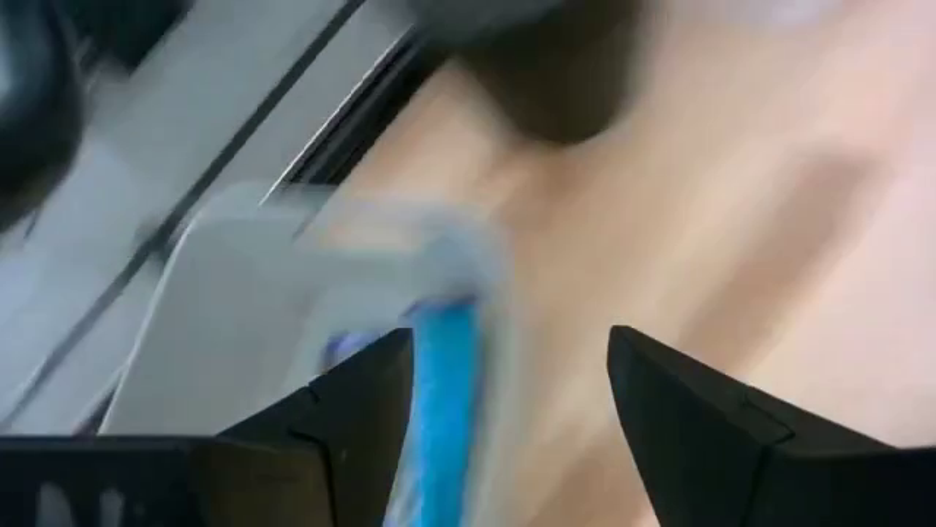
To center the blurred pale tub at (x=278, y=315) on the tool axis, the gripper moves 109 millimetres to the left and 49 millimetres down.
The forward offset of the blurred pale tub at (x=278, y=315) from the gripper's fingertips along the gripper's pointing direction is 121 millimetres.
